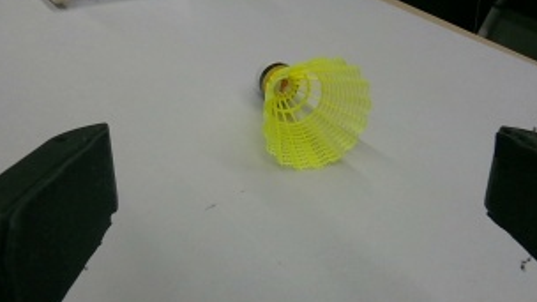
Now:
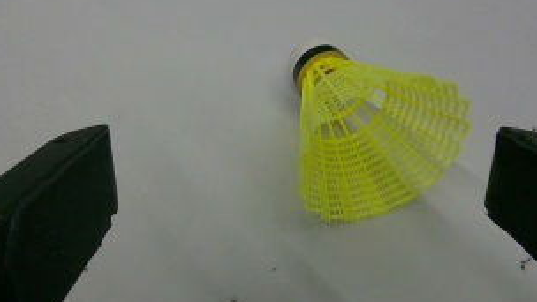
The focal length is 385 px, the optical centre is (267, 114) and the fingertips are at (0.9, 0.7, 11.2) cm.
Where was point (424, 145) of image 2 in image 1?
[345, 122]
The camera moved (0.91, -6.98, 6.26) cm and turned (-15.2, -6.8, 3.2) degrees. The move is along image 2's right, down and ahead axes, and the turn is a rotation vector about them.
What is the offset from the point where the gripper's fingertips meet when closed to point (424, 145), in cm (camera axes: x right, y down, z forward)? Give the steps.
Match in image 1: (345, 122)
Lens distortion: small
Corrected for the turn = (345, 122) rotated by (15.2, 6.8, -3.2) degrees = (395, 10)
Parallax in y = 10 - 145 = -135 px
Pixels from centre = 10 - 114 = -104 px
Depth = (focal length * move down - pixels from centre * move ahead) / parallax = (385 * (-6.98) - (-104) * 6.26) / (-135) = (-2687.3 - (-651.04)) / (-135) = -2036.26 / (-135) = 15.1 cm
Right of the camera = (x - centre x) * depth / focal length = (424 - 267) * 15.1 / 385 = 6.2 cm
Down from the camera = (y - centre y) * depth / focal length = (145 - 114) * 15.1 / 385 = 1.2 cm
Offset = (right, down, depth) - fingertips = (6.2, 1.2, 15.1) - (0.9, 0.7, 11.2) = (5.3, 0.5, 3.9) cm
Between the fingers? no
